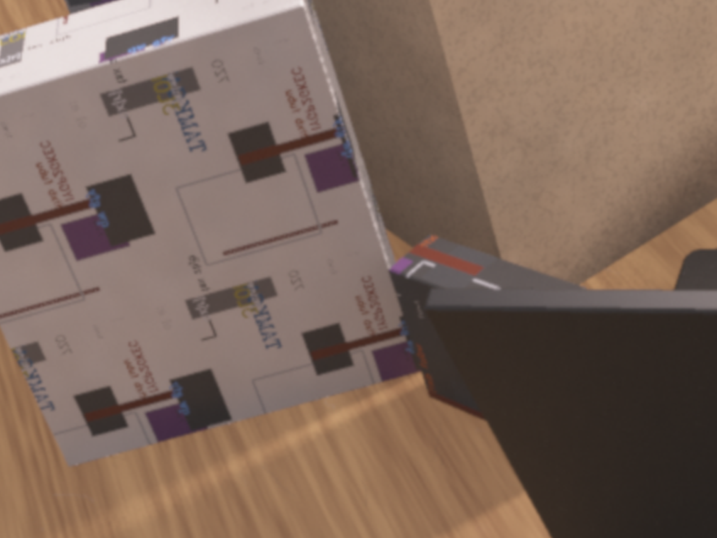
How far from the spot at column 540, row 215 is the box at pixel column 166, row 208?
Answer:
The box at pixel column 166, row 208 and the spot at column 540, row 215 sit about 17.3 centimeters from each other.
What is the distance between the spot at column 273, row 43 and the spot at column 271, row 176, measured point to point?
Answer:
The real-world distance between the spot at column 273, row 43 and the spot at column 271, row 176 is approximately 6.3 centimeters.
Tell me the distance between the spot at column 389, row 208 and the spot at column 677, row 428.
Answer:
Taking depth into account, the spot at column 389, row 208 and the spot at column 677, row 428 are 35.7 centimeters apart.
If you stretched a string from the spot at column 198, row 371 straight to the spot at column 442, row 274, how long would it be?
Answer:
Measured point to point, the spot at column 198, row 371 and the spot at column 442, row 274 are 13.1 centimeters apart.
